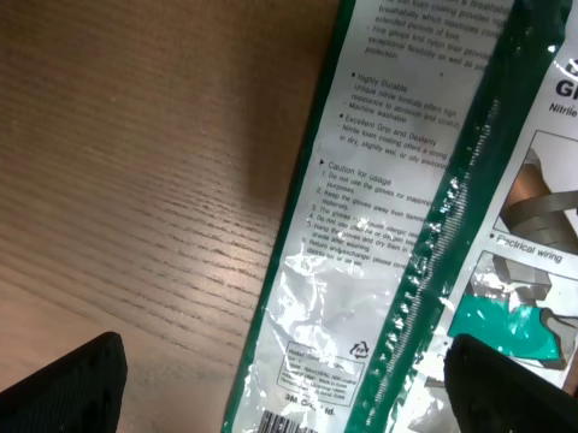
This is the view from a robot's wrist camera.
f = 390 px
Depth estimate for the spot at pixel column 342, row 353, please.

Approx. 6.5 in.

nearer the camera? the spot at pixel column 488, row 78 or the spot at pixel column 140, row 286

The spot at pixel column 488, row 78.

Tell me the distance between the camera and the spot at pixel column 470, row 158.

Approx. 5.6 in.

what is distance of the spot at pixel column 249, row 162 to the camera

Approx. 6.3 in.

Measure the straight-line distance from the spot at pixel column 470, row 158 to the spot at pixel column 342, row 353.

Approx. 3.7 in.

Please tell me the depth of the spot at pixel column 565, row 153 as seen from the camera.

Approx. 5.4 in.

